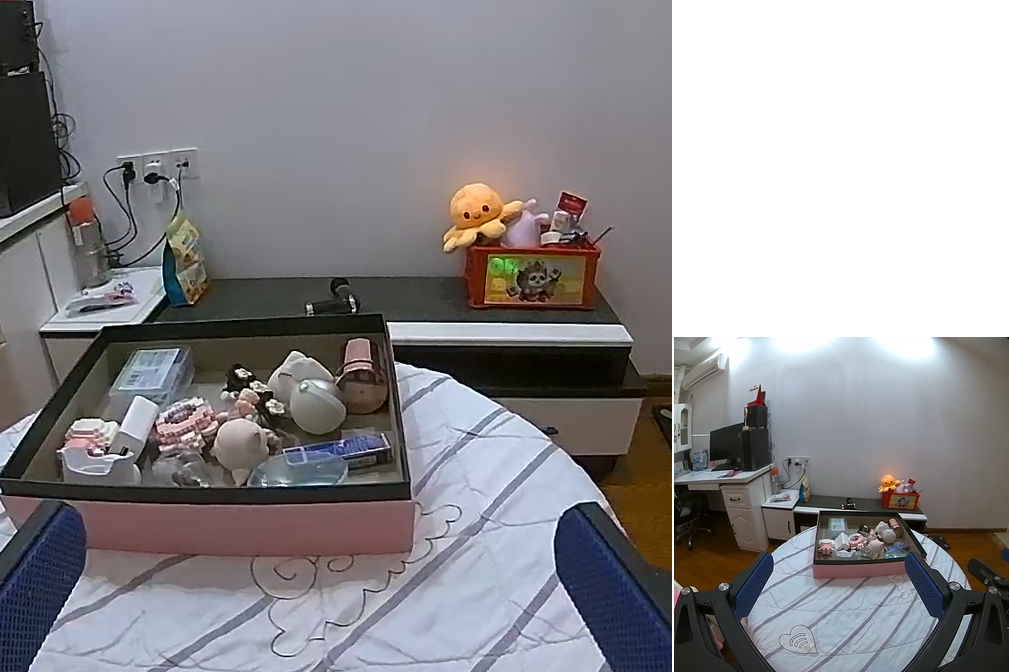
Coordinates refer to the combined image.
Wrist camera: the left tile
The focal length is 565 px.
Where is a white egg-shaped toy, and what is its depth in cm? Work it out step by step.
Location: (314, 402)
Opposite edges: (301, 384), (329, 432)
Size in the image = √((329 - 301)² + (432 - 384)²) = 56 px
Actual size ≈ 4.3 cm
Distance = focal length × actual size / size in the image = 565 × 4.3 / 56 = 43.4 cm
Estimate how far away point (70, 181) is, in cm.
153.6
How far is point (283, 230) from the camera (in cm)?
154.1
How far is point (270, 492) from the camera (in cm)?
32.0
